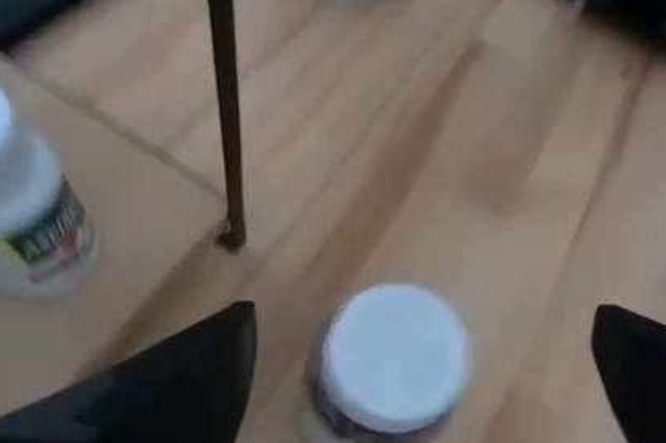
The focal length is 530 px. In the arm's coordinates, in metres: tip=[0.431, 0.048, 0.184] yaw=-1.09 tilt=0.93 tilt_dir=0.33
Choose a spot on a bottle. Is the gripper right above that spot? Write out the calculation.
Bottle: at (389, 370)
Spot straight below the gripper: (373, 425)
Gap right in the picture ≈ 0.003 m
Gap up in the picture ≈ 0.017 m
Picture right, in the arm's axes = (cos(yaw), sin(yaw)) = (cos(-1.09), sin(-1.09)) = (0.462, -0.887)
Picture up, in the arm's axes = (-sin(yaw), cos(yaw)) = (0.887, 0.462)
Move = gap right × picture right + gap up × picture up = 0.003 × (0.462, -0.887) + 0.017 × (0.887, 0.462) = (0.016, 0.005) m
Goal = tip + move = (0.431, 0.048) + (0.016, 0.005) = (0.447, 0.053) m
Length of the move = √(0.016² + 0.005²) = 0.017 m
Lined up (within 0.02 m)? 0.017 < 0.02, so yes
